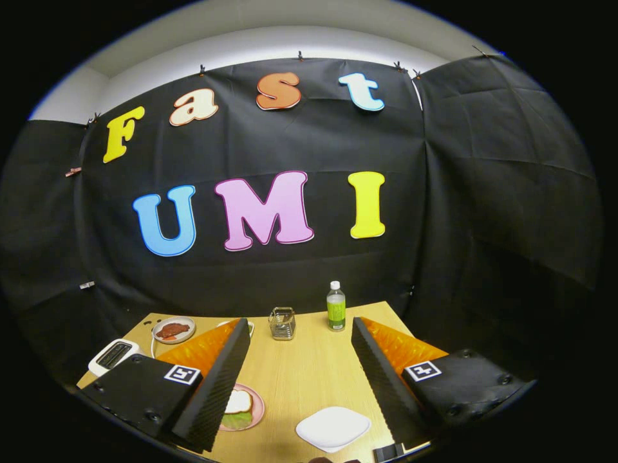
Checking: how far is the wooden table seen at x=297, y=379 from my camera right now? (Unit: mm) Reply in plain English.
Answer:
The wooden table seen at x=297, y=379 is at a depth of 428 millimeters.
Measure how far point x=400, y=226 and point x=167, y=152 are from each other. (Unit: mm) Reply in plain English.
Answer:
The actual distance between point x=400, y=226 and point x=167, y=152 is close to 1140 millimeters.
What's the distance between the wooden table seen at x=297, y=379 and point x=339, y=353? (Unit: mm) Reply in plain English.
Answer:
From the wooden table seen at x=297, y=379 to point x=339, y=353 it is 159 millimeters.
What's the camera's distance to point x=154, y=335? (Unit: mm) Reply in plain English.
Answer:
In camera coordinates, point x=154, y=335 has a depth of 573 millimeters.
